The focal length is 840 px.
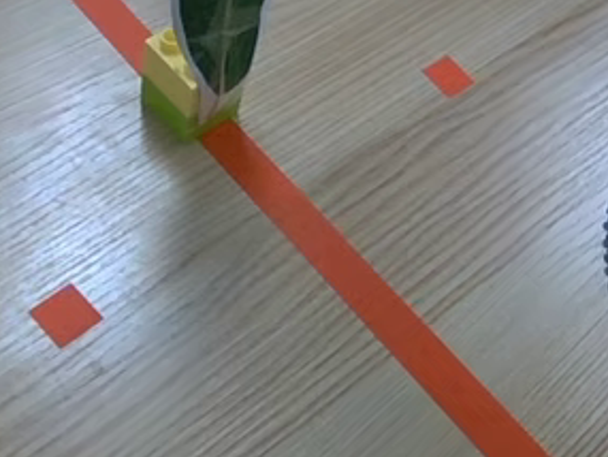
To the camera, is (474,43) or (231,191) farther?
(474,43)

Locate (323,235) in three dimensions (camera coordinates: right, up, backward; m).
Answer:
(0.007, -0.003, -0.352)

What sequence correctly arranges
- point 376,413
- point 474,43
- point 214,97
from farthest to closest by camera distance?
1. point 474,43
2. point 214,97
3. point 376,413

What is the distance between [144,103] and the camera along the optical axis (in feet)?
1.202

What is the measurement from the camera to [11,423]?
0.287 metres

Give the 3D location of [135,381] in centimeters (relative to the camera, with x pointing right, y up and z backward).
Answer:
(-6.2, -5.5, -30.4)

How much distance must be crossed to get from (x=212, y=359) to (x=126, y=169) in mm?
90

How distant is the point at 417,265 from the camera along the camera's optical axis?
0.355 metres

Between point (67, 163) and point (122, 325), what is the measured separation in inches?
3.04

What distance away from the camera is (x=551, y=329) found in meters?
0.353

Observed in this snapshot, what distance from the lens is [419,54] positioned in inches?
16.44

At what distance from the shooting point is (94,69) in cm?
37.2

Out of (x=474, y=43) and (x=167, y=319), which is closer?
(x=167, y=319)

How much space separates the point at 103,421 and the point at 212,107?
13.6 centimetres

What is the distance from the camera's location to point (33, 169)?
338 mm

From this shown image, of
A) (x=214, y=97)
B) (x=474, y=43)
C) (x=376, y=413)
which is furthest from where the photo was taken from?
(x=474, y=43)

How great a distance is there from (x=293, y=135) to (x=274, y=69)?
0.039m

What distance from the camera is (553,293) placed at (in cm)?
36.1

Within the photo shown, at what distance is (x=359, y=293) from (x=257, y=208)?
55 mm

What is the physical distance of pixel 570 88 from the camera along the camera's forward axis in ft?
1.396

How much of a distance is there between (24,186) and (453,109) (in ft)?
0.659

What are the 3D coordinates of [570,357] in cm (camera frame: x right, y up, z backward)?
(10.4, -5.0, -34.7)

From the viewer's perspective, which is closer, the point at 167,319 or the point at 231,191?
the point at 167,319
